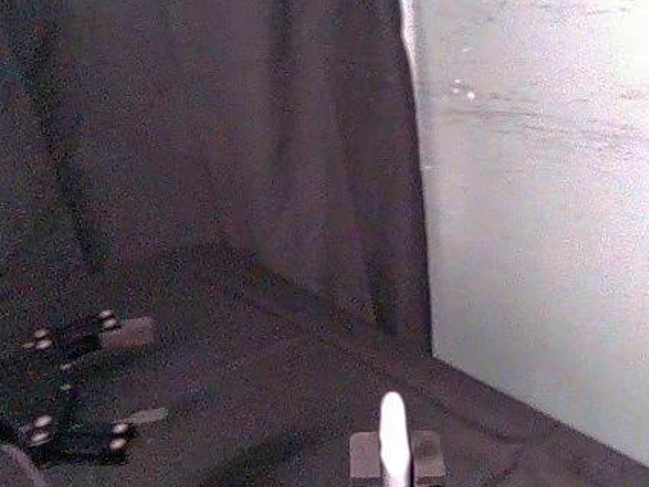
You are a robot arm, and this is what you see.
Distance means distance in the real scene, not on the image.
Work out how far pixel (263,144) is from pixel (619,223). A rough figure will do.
~48 cm.
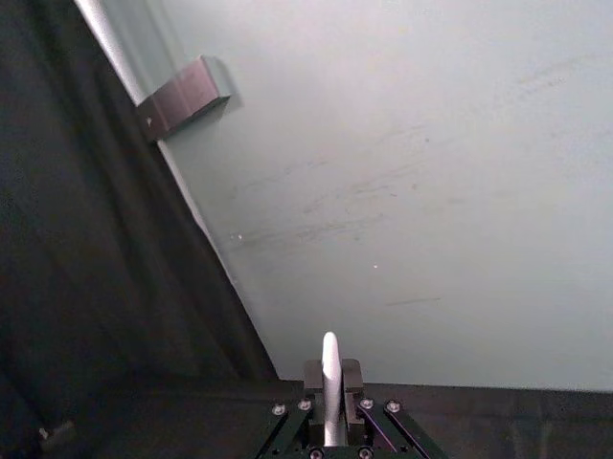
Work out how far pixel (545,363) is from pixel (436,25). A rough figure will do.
~62 cm.
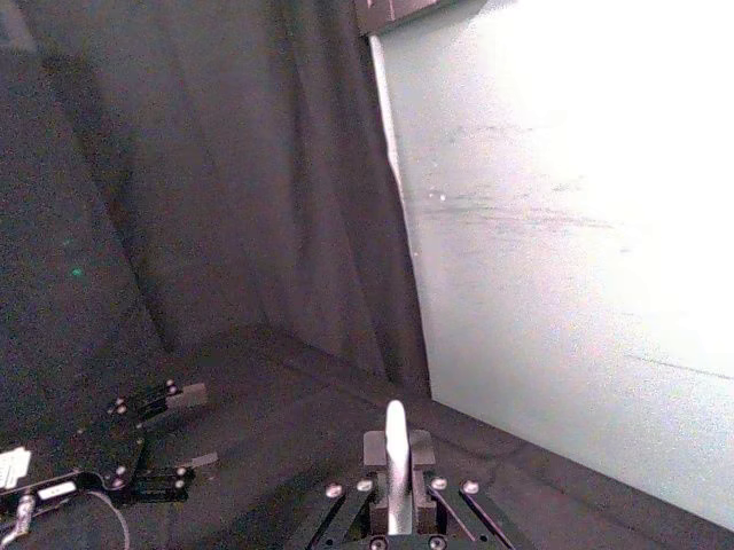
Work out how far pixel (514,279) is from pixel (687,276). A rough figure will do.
~25 cm.
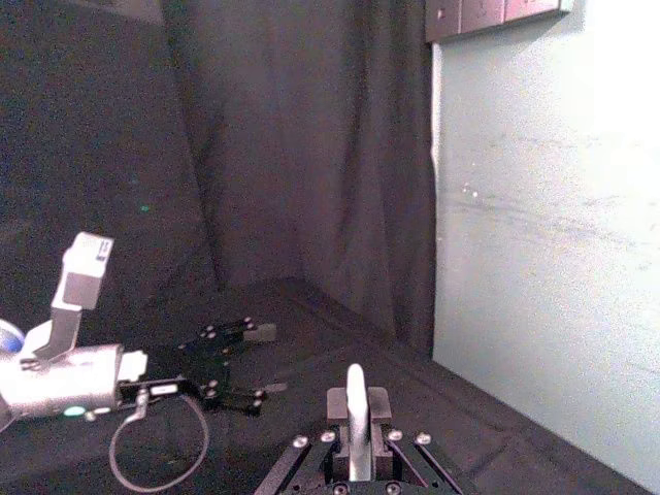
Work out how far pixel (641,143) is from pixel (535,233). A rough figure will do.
~21 cm.
